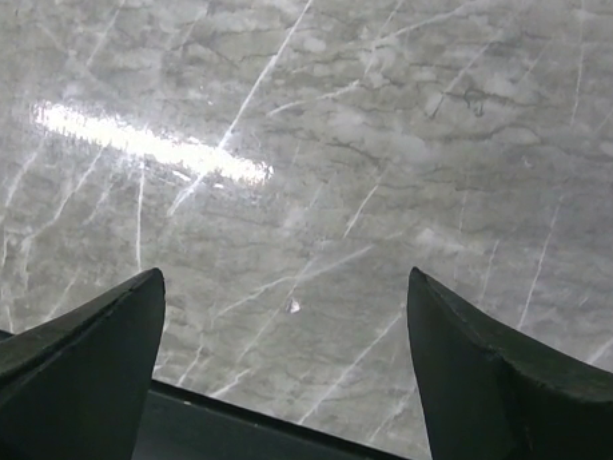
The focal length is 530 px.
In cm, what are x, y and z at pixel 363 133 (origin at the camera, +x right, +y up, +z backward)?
(2.7, 4.6, -25.1)

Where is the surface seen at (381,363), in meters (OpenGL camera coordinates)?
(0.040, -0.072, -0.286)

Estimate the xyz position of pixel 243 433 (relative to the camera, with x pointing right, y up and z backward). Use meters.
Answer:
(-0.037, -0.121, -0.313)

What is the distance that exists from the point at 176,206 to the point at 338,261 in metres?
0.090

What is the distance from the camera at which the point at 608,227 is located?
0.247 m

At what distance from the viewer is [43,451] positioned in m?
0.082

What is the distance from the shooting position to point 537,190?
247 mm

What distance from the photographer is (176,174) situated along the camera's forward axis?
27.2cm

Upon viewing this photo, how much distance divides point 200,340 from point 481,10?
8.73 inches

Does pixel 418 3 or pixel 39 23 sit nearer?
pixel 418 3

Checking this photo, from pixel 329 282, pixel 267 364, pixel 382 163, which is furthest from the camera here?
pixel 267 364

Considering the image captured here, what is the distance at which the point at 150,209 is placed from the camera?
280mm

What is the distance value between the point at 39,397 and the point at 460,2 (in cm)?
22.2

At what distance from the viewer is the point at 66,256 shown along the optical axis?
297 millimetres

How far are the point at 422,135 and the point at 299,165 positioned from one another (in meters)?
0.061

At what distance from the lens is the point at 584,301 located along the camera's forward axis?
259 mm

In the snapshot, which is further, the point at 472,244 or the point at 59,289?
the point at 59,289

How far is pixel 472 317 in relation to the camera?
0.351 ft

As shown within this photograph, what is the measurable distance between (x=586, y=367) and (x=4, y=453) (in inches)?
3.44

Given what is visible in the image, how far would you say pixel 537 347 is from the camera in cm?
9.3

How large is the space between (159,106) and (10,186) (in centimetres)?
10.3

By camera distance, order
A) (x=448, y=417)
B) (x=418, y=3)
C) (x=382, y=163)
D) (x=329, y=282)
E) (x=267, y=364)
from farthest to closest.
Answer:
(x=267, y=364), (x=329, y=282), (x=382, y=163), (x=418, y=3), (x=448, y=417)
